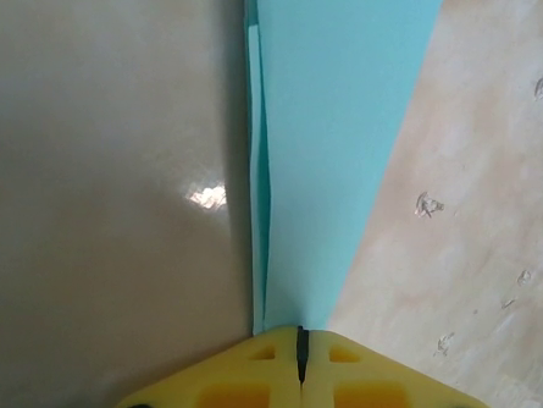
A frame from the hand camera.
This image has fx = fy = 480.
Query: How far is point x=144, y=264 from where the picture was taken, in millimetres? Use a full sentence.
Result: Point x=144, y=264 lies at roughly 69 millimetres from the camera.
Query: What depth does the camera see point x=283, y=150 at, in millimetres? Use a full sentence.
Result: Point x=283, y=150 lies at roughly 74 millimetres from the camera.
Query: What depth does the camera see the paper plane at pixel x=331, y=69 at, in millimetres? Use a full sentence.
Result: Looking through the camera, the paper plane at pixel x=331, y=69 is about 73 millimetres away.
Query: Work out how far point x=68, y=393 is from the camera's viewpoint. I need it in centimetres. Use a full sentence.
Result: In this image, the depth of point x=68, y=393 is roughly 6.9 centimetres.
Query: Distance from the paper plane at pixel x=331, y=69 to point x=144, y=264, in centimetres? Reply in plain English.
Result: Straight-line distance, point x=144, y=264 to the paper plane at pixel x=331, y=69: 4.0 centimetres.
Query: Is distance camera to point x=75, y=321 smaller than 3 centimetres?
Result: no
